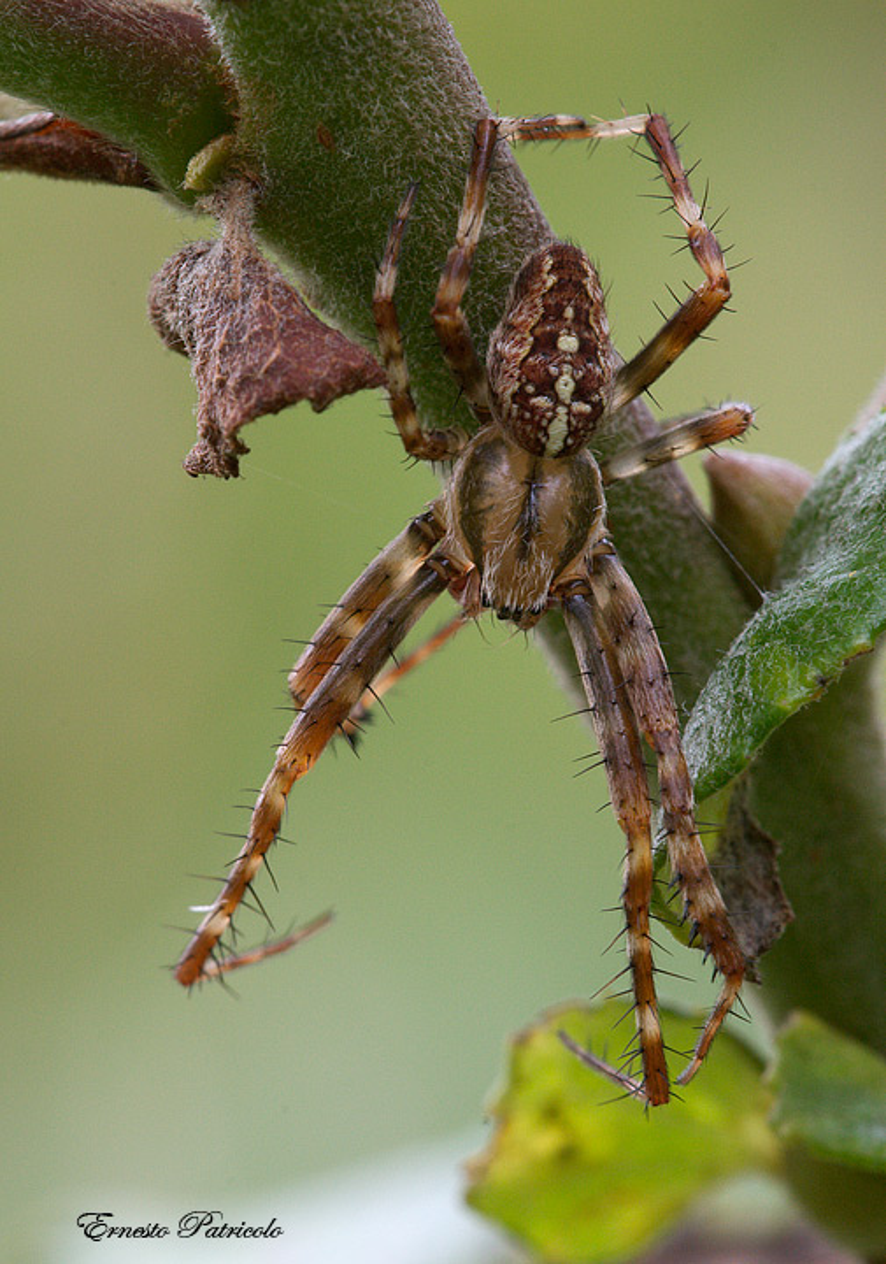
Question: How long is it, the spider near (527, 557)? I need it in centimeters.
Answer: 2.7

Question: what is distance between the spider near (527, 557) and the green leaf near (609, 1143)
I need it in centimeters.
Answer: 1.8

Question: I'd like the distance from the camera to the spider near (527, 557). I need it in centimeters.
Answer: 6.2

